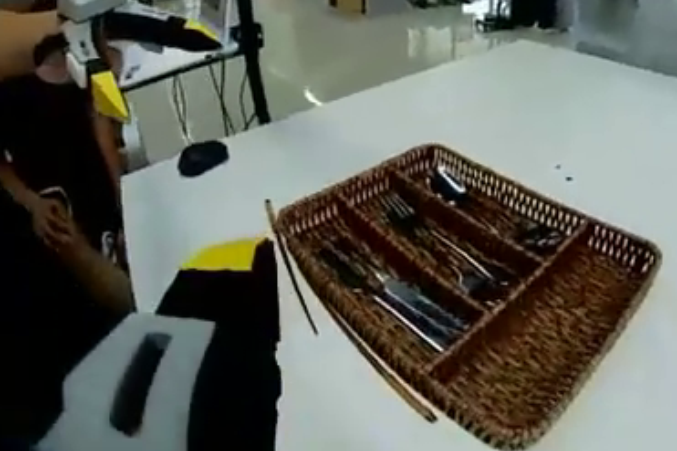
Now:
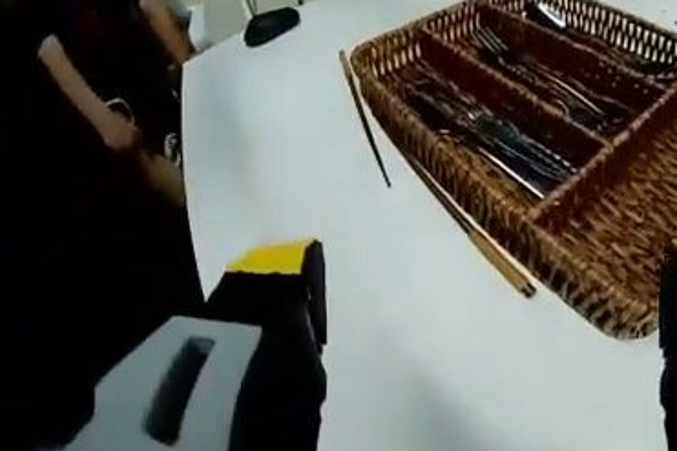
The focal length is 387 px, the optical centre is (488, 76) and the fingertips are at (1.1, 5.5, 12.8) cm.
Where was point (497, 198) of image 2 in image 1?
[400, 353]
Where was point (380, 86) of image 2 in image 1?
[302, 246]
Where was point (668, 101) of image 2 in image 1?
[544, 273]
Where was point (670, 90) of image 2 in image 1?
[546, 263]
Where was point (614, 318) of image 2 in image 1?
[494, 438]
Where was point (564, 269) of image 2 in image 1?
[453, 406]
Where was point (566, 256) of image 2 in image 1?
[453, 399]
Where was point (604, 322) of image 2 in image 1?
[489, 440]
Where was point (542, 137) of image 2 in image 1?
[439, 300]
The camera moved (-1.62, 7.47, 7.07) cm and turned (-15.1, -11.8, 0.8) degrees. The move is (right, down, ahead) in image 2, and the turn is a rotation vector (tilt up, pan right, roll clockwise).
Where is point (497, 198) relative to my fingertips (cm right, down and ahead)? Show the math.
In image 1: (400, 353)
Lens distortion: too large to triangulate
Depth by eye ~ 21.9 cm
Right of the camera ~ 0.5 cm
Down from the camera ~ 7.2 cm
From the fingertips = (right, down, depth) - fingertips = (0.5, 7.2, 21.9) - (1.1, 5.5, 12.8) = (-0.6, 1.7, 9.1) cm
Is that point where the fingertips would close? no
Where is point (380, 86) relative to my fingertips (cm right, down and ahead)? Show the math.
In image 1: (302, 246)
Lens distortion: too large to triangulate
Depth by eye ~ 31.8 cm
Right of the camera ~ -9.2 cm
Down from the camera ~ 0.9 cm
From the fingertips = (right, down, depth) - fingertips = (-9.2, 0.9, 31.8) - (1.1, 5.5, 12.8) = (-10.3, -4.6, 19.0) cm
Is that point where the fingertips would close? no
